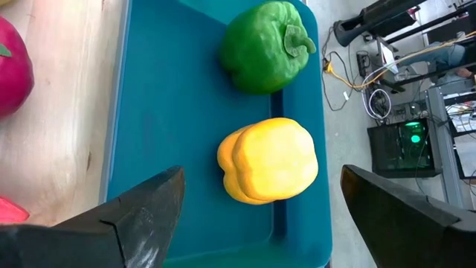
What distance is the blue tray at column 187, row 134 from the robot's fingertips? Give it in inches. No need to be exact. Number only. 5
